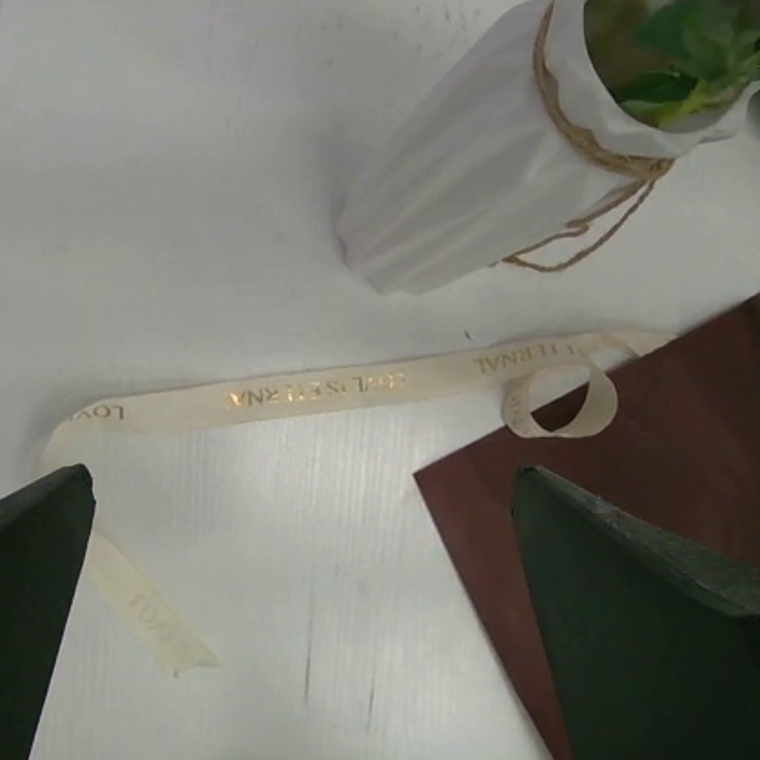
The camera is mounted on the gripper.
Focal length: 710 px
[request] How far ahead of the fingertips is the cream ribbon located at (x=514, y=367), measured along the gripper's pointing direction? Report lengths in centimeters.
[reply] 21.7 centimeters
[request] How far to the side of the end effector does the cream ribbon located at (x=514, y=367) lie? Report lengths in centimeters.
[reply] 13.1 centimeters to the right
